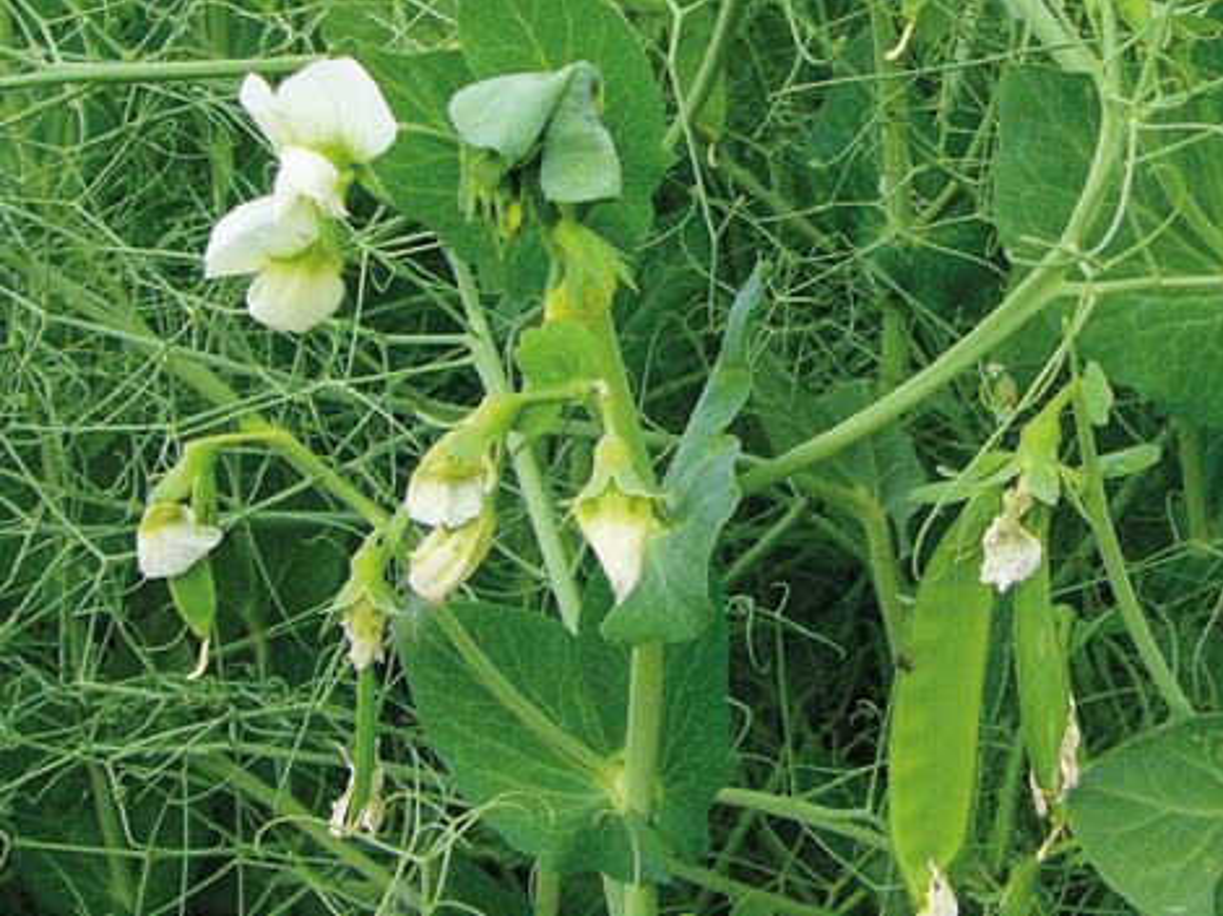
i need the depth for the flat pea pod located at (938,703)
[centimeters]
about 50.6 centimeters
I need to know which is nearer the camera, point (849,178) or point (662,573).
point (662,573)
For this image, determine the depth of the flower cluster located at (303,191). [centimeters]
about 46.4 centimeters
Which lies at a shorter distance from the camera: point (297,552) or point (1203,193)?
point (1203,193)
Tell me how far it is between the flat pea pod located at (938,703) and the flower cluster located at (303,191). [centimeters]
about 12.3 centimeters
